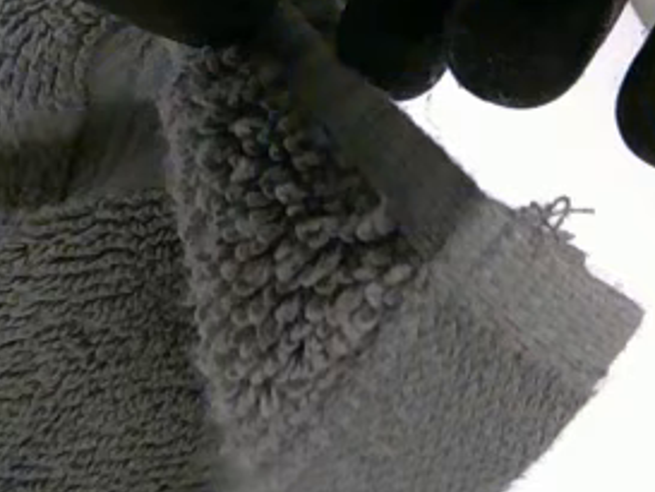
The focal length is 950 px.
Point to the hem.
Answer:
(452, 308)

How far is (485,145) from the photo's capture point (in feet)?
1.574

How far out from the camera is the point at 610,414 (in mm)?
444

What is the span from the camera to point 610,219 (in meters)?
0.524

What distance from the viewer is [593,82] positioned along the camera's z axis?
583 mm

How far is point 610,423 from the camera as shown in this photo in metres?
0.439

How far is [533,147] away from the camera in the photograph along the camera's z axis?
0.506m
